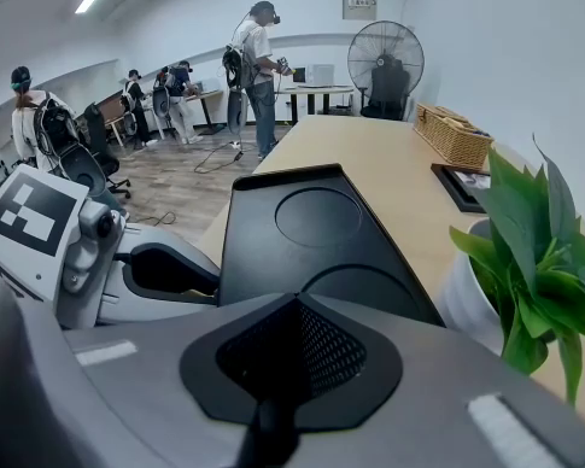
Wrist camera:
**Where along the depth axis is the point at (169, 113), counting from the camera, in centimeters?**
220.0 centimeters

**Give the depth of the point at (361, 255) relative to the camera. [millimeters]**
136 millimeters

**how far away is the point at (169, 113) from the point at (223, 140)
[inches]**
40.8 inches

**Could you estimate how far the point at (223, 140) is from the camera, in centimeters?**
253.1 centimeters

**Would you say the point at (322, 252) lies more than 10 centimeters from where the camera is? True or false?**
True

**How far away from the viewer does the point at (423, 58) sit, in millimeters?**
995 millimeters

